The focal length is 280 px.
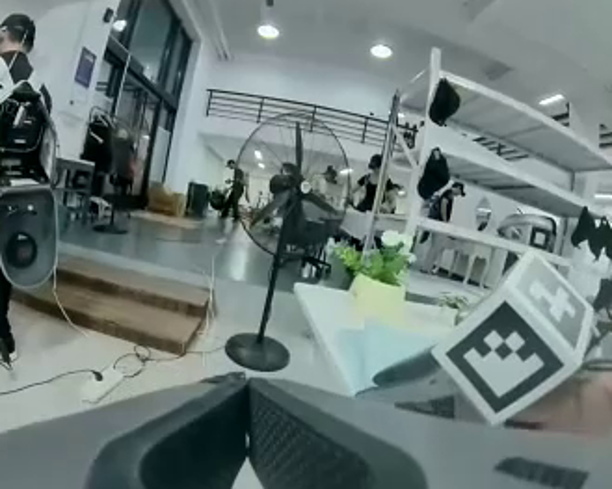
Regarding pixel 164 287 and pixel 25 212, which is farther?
pixel 164 287

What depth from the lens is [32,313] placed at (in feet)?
3.924

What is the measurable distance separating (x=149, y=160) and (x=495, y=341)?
6.277 m

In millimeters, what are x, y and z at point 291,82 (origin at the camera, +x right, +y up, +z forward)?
(-271, 4435, 7121)

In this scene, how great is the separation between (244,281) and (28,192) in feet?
5.209

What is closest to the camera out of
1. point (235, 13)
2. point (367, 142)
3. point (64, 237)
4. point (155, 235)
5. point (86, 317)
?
point (86, 317)

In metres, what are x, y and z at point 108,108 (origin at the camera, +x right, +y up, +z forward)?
(-2.976, 2.176, 3.421)

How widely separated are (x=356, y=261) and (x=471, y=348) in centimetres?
44.7

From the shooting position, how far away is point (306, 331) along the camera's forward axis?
2191 millimetres

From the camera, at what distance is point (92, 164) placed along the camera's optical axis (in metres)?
2.537

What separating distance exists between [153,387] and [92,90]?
11.785ft

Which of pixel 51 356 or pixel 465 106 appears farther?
pixel 465 106

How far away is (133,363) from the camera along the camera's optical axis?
119.1 cm

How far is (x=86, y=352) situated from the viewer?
3.675ft

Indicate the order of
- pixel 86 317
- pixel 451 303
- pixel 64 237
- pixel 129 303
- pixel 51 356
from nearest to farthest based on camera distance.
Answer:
pixel 451 303, pixel 51 356, pixel 86 317, pixel 129 303, pixel 64 237

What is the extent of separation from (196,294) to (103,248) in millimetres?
1054

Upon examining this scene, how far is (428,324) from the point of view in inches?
24.10

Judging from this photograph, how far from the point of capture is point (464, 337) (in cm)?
16.7

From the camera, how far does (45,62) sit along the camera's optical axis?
1.729 meters

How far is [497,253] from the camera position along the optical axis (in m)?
4.376

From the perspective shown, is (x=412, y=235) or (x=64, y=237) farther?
(x=64, y=237)

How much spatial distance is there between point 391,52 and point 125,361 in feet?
25.302

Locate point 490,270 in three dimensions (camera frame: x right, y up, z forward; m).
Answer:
(3.066, -0.421, 4.435)
